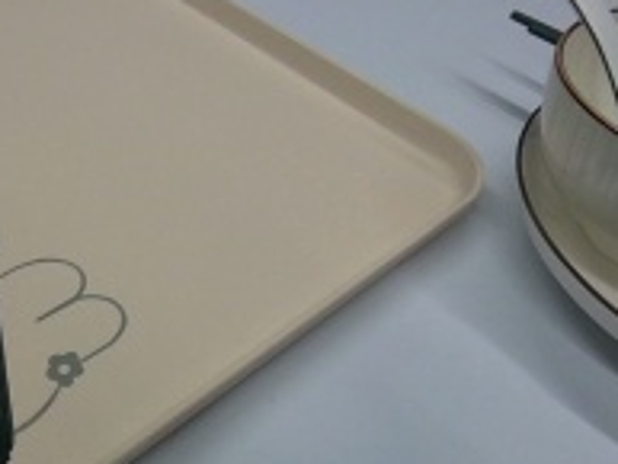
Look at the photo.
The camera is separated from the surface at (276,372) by 21.9 centimeters.
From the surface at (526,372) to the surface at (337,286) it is 6.9 centimeters.
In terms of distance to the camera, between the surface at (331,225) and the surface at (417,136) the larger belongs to the surface at (417,136).
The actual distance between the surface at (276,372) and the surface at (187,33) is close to 20.8 centimeters.
